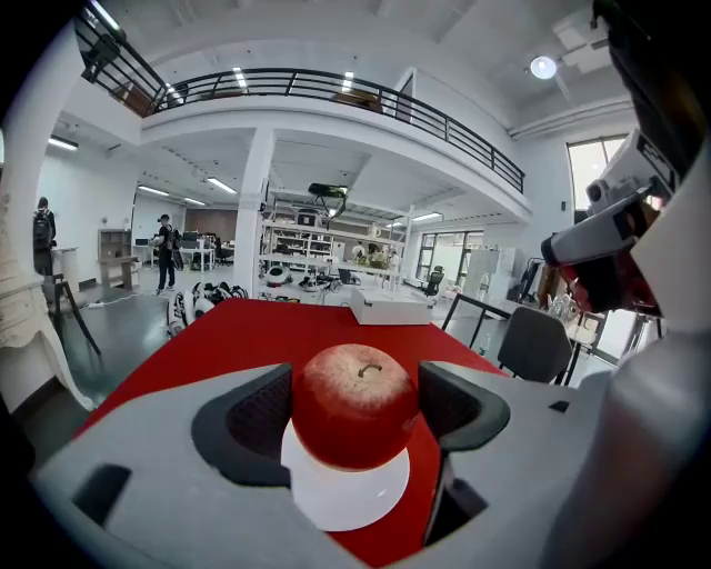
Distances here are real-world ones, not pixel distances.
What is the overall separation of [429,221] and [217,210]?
7679 millimetres

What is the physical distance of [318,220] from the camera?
217.2 centimetres

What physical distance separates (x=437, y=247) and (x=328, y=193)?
5.00 m

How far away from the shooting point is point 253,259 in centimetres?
191.3

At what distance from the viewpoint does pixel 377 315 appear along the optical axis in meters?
0.48

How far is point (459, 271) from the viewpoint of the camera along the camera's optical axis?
5.03 meters

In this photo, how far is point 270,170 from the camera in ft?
10.47

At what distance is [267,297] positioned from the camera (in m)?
2.61

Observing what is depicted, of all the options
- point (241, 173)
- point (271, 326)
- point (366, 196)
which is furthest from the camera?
point (366, 196)

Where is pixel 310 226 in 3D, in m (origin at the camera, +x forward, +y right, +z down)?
(2.142, -0.600, -0.749)

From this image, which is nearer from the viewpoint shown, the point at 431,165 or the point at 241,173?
the point at 431,165

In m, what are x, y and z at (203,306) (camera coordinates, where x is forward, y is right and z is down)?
(1.160, -1.318, 0.211)

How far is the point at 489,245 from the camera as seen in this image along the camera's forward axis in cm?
388.8

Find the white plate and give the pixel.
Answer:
(344, 503)

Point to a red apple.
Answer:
(357, 401)

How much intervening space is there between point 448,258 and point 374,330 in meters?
5.94

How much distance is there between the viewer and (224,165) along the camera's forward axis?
2744 millimetres

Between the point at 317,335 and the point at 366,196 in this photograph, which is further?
the point at 366,196

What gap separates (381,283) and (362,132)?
7.781ft
